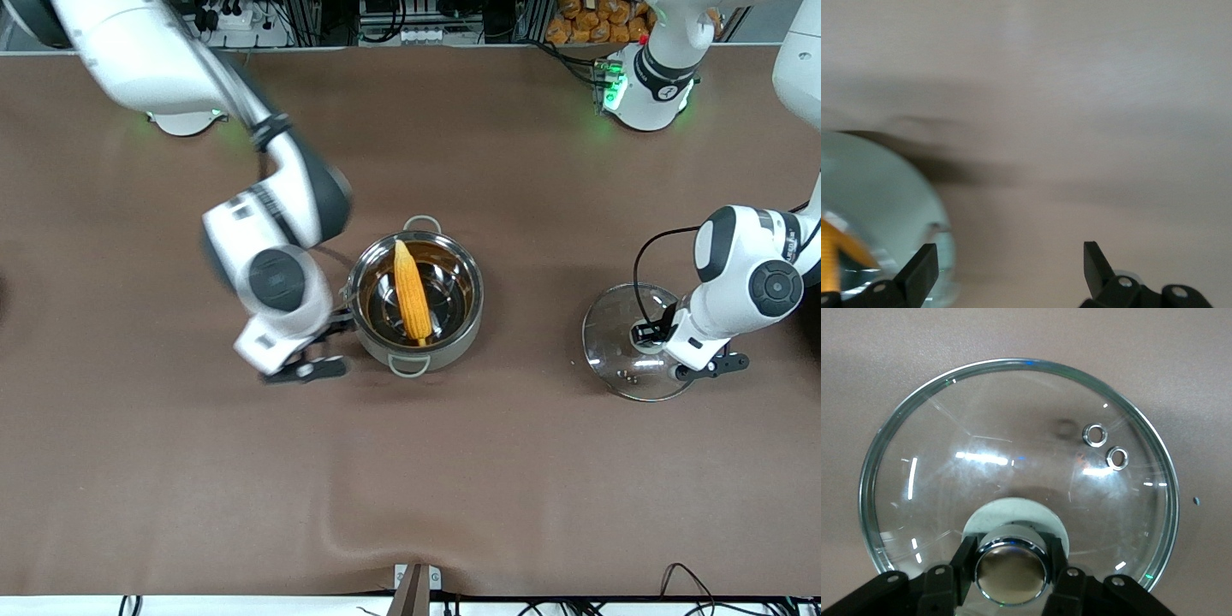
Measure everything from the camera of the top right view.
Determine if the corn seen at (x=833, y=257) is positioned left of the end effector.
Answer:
Yes.
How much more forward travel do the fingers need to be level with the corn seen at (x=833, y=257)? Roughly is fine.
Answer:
Roughly 0.07 meters.
